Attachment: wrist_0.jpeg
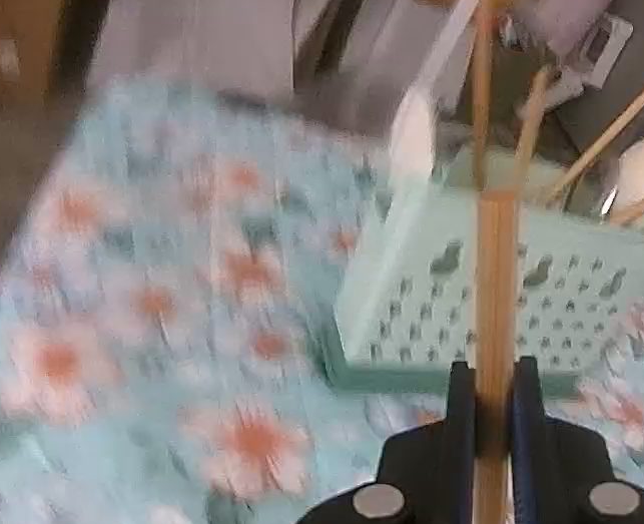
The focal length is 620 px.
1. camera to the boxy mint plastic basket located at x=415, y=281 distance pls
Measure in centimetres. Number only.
32
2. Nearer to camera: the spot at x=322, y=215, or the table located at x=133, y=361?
table located at x=133, y=361
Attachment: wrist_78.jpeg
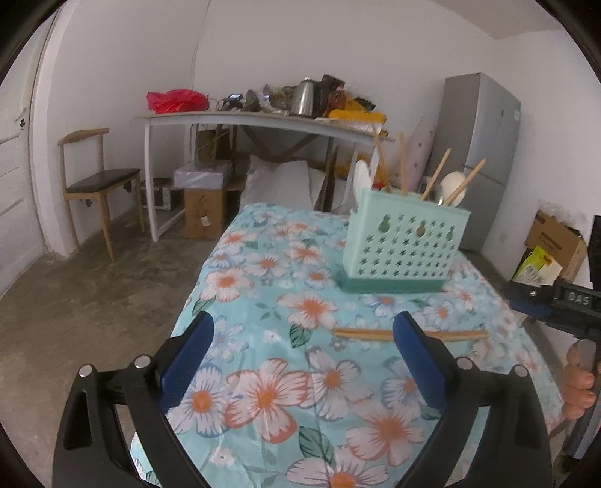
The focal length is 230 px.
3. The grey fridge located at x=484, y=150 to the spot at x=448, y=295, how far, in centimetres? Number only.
183
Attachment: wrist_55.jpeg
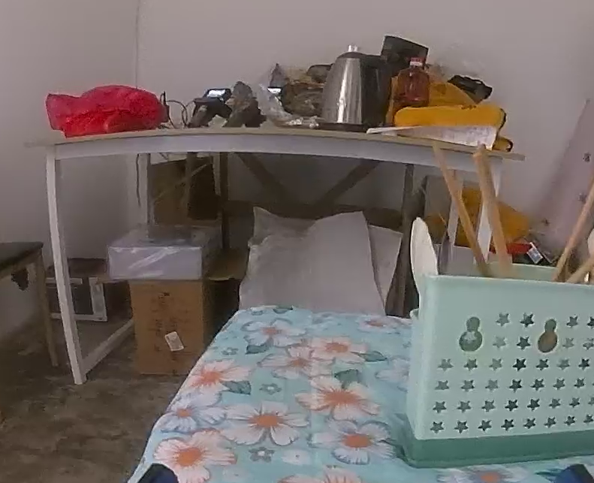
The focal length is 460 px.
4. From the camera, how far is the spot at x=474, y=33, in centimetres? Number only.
194
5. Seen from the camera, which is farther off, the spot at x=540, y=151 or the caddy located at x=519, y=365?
spot at x=540, y=151
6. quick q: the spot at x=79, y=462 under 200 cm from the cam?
yes
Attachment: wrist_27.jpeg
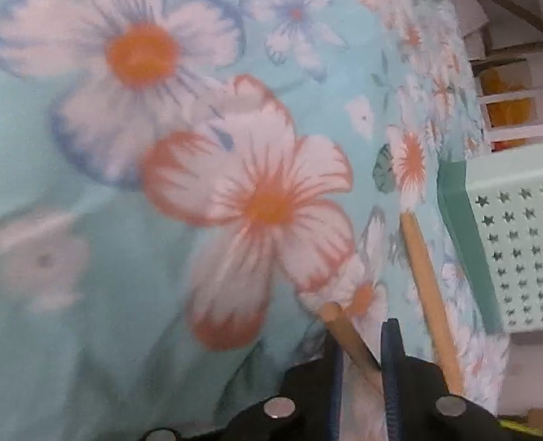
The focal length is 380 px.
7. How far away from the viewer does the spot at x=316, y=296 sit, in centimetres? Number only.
11
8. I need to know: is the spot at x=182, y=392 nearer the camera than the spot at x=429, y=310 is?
yes
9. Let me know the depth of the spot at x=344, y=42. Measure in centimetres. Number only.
14
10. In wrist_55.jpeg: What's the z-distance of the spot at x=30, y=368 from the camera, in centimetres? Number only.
131
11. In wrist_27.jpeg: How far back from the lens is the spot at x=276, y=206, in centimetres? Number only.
11
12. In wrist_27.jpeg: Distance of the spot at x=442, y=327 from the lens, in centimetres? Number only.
21
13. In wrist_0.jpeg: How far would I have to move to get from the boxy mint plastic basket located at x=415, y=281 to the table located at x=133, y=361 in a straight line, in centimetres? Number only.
15
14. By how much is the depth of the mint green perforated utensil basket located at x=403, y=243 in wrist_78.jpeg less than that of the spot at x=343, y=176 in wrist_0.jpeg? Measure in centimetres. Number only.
23
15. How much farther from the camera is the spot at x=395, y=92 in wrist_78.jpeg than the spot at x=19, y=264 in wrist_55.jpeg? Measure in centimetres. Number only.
46
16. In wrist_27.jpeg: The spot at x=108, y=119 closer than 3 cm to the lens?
no
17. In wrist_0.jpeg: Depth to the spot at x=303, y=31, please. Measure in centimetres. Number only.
147
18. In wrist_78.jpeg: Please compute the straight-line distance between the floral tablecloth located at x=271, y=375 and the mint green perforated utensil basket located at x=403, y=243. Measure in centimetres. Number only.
23
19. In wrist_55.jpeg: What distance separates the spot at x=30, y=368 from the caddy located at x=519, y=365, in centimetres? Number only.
150
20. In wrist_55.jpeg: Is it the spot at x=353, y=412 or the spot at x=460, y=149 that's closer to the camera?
spot at x=353, y=412
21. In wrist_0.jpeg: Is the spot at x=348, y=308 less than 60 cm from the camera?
yes
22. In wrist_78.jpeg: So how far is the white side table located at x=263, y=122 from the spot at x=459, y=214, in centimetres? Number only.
82
